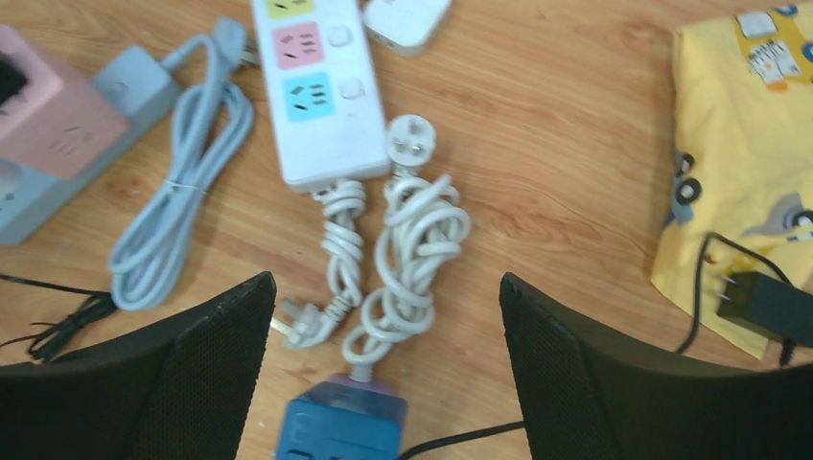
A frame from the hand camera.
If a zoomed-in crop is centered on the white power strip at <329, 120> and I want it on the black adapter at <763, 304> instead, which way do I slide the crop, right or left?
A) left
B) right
B)
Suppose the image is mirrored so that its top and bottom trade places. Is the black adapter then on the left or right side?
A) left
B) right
B)
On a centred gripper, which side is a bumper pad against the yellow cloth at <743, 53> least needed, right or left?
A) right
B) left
B)
